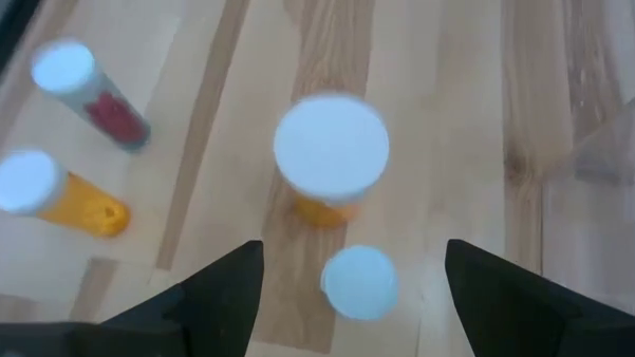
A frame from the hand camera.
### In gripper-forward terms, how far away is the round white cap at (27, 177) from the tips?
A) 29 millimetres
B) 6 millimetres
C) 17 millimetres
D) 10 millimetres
A)

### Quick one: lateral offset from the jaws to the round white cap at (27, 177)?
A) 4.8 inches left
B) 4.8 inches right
A)

